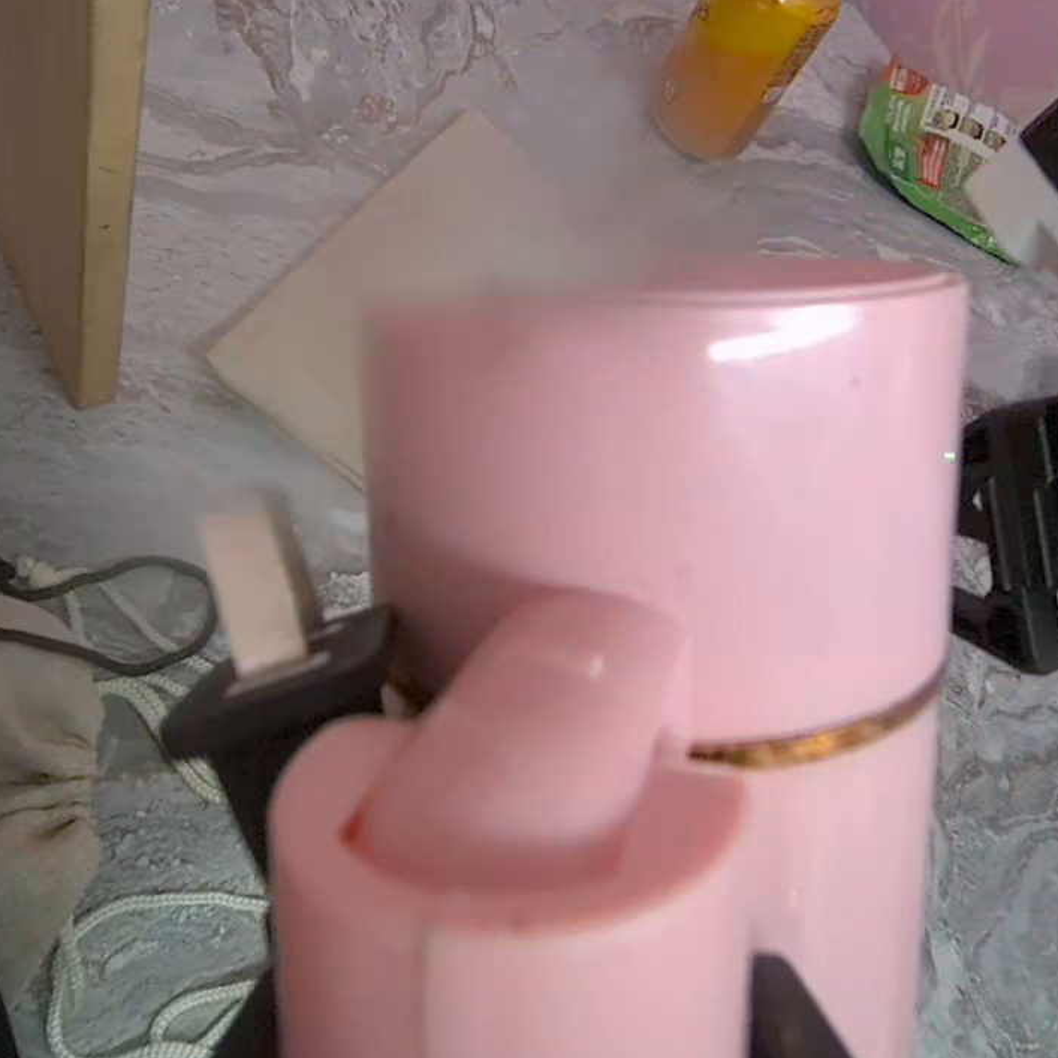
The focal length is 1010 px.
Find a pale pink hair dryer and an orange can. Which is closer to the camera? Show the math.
Pale pink hair dryer: pixel (666, 493), depth: about 8.1 cm
Orange can: pixel (766, 12), depth: about 50.7 cm
Compare the depths: 8.1 < 50.7
Answer: pale pink hair dryer
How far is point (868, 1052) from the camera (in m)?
0.097
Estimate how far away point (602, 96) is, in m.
0.586
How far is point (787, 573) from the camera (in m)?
0.084
